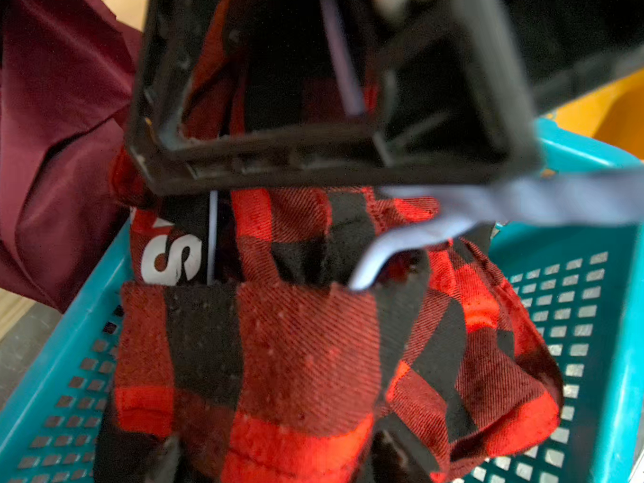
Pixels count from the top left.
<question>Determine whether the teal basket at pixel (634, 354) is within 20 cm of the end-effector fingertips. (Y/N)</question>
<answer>Y.</answer>
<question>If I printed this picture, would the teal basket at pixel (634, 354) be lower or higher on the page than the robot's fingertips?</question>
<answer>Higher.</answer>
